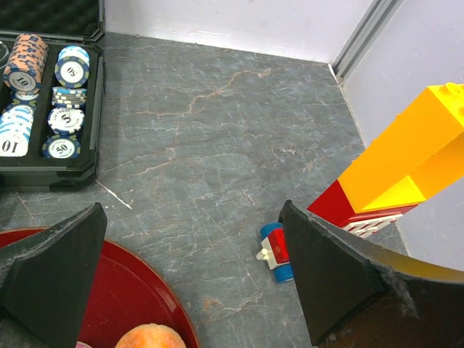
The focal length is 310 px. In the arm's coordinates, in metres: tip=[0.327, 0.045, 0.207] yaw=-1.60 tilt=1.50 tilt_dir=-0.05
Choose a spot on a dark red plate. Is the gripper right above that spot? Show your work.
Dark red plate: pixel (133, 299)
Going straight down, the gripper lands at: (162, 303)
Offset right in the picture ≈ -0.028 m
Offset up in the picture ≈ 0.003 m
Picture right, in the arm's axes = (cos(yaw), sin(yaw)) = (cos(-1.60), sin(-1.60)) = (-0.029, -1.000)
Picture up, in the arm's axes = (-sin(yaw), cos(yaw)) = (1.000, -0.029)
Move = offset right · picture right + offset up · picture up = -0.028 · (-0.029, -1.000) + 0.003 · (1.000, -0.029) = (0.004, 0.028) m
New position = tip + move = (0.327, 0.045) + (0.004, 0.028) = (0.331, 0.073) m
Length of the move = √(0.004² + 0.028²) = 0.028 m
Lined up (within 0.02 m)? 0.028 ≥ 0.02, so no
